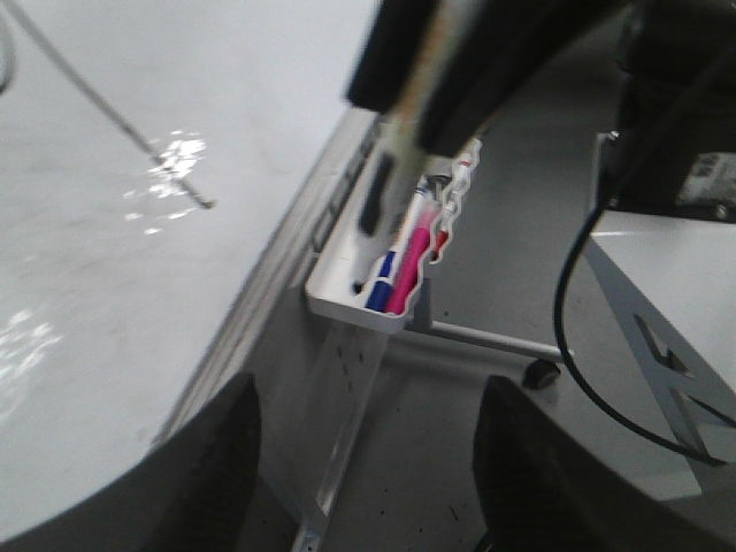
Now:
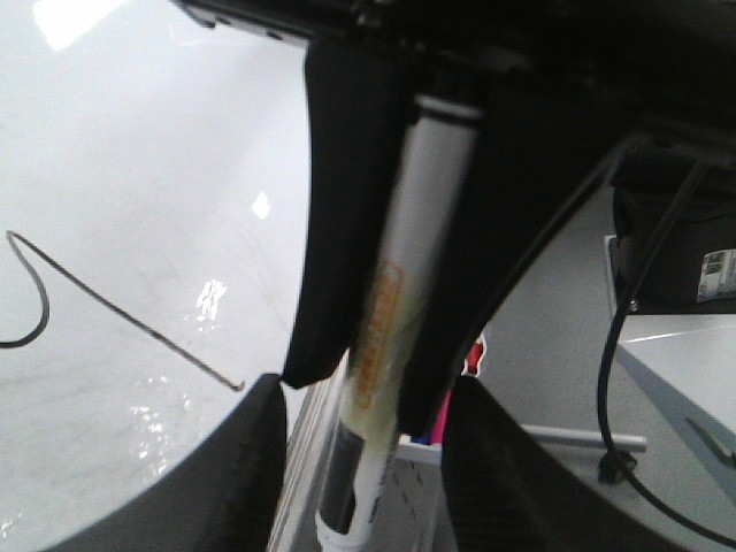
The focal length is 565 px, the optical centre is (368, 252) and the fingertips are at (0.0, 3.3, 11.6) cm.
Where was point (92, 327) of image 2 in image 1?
[57, 103]
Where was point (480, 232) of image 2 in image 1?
out of view
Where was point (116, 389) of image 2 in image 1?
[75, 176]
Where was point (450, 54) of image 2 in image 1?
out of view
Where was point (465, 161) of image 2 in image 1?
out of view
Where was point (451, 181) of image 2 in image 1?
out of view
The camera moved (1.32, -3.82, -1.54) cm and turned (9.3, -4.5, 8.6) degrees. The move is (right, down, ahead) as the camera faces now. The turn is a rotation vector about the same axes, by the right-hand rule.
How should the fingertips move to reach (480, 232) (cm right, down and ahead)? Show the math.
In image 1: out of view, so can't triangulate
Estimated depth ≈ 10.1 cm
Right of the camera = (x - centre x) · depth / focal length = (480 - 368) · 10.1 / 565 = 2.0 cm
Down from the camera = (y - centre y) · depth / focal length = (232 - 252) · 10.1 / 565 = -0.4 cm
From the fingertips = (right, down, depth) - fingertips = (2.0, -0.4, 10.1) - (0.0, 3.3, 11.6) = (2.0, -3.7, -1.5) cm
Between the fingers? no
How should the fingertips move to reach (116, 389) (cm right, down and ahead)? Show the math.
In image 1: (75, 176)
Lens distortion: small
Corrected for the turn = (75, 176) rotated by (-9.3, 4.5, -8.6) degrees = (129, 309)
Shift in y = 309 - 389 = -80 px
Pixels from centre = 309 - 252 = 57 px
Depth = (focal length · move down - pixels from centre · move ahead) / shift = (565 · (-3.82) - 57 · (-1.54)) / (-80) = (-2158.3 - (-87.78)) / (-80) = -2070.52 / (-80) = 25.9 cm
Right of the camera ≈ -11.4 cm
Down from the camera ≈ 6.2 cm
From the fingertips = (right, down, depth) - fingertips = (-11.4, 6.2, 25.9) - (0.0, 3.3, 11.6) = (-11.4, 2.9, 14.3) cm
Between the fingers? no
